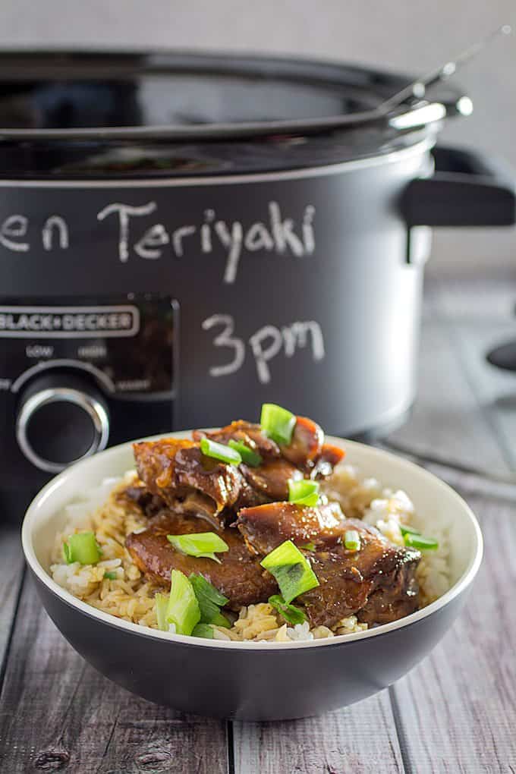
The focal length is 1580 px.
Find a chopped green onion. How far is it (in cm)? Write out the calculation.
Location: (290, 571)
Opposite edges: (275, 548), (303, 592)
Apparent span = sqrt((303 - 275)^2 + (592 - 548)^2) = 52 px
True span ≈ 1.8 cm
Distance from the camera = focal length * true span / apparent span = 1580 * 1.8 / 52 = 54.7 cm
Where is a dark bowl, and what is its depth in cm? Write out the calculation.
Location: (254, 661)
Opposite edges: (53, 618), (462, 605)
Apparent span = sqrt((462 - 53)^2 + (618 - 605)^2) = 409 px
True span ≈ 14.0 cm
Distance from the camera = focal length * true span / apparent span = 1580 * 14.0 / 409 = 54.1 cm
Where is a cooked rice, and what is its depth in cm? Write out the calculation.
Location: (251, 616)
Opposite edges: (50, 567), (446, 548)
Apparent span = sqrt((446 - 50)^2 + (567 - 548)^2) = 396 px
True span ≈ 14.8 cm
Distance from the camera = focal length * true span / apparent span = 1580 * 14.8 / 396 = 59.1 cm
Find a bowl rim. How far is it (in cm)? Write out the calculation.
Location: (232, 644)
Opposite edges: (25, 554), (479, 564)
Apparent span = sqrt((479 - 25)^2 + (564 - 554)^2) = 454 px
True span ≈ 15.9 cm
Distance from the camera = focal length * true span / apparent span = 1580 * 15.9 / 454 = 55.3 cm
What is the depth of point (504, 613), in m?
0.656
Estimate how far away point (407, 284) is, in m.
0.733
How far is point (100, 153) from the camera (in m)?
0.621
